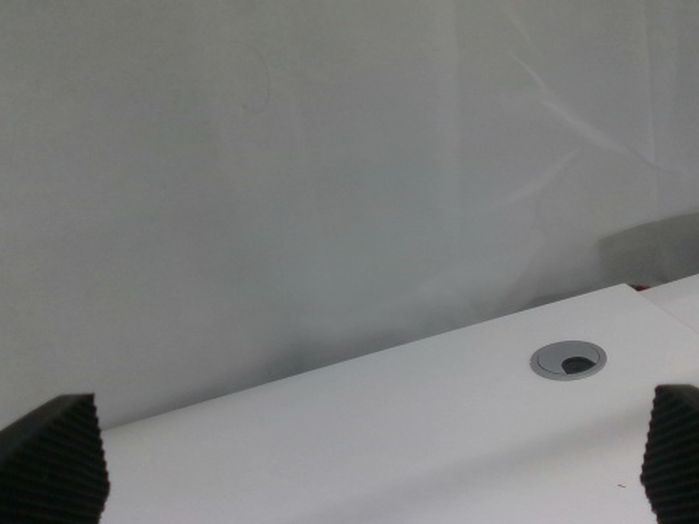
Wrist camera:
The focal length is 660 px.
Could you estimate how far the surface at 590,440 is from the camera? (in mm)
roughly 427 mm
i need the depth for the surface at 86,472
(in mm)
roughly 113 mm
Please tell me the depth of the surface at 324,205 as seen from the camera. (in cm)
roughly 58.8 cm
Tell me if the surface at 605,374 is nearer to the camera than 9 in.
no
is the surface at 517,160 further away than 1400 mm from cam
no
